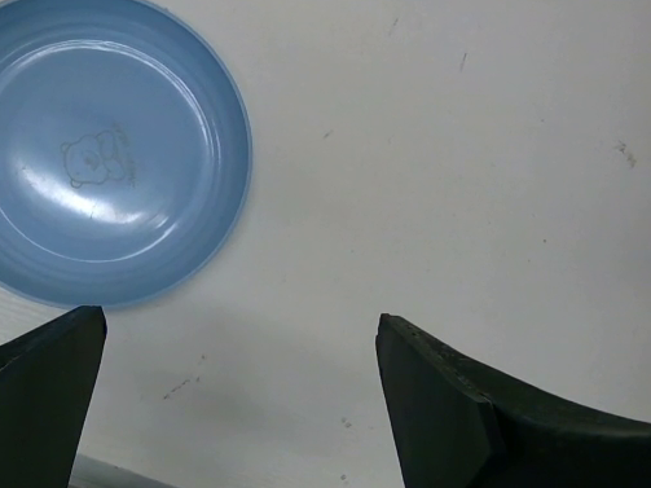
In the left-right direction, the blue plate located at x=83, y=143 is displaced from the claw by 0.108 m left.
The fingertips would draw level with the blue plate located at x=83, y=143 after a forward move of 0.185 m.
